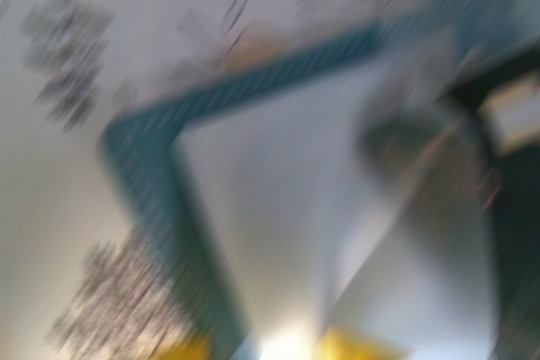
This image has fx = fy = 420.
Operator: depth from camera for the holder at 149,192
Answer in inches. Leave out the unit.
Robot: 3.0
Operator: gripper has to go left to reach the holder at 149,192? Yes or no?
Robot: yes
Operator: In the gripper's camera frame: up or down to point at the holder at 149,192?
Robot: up
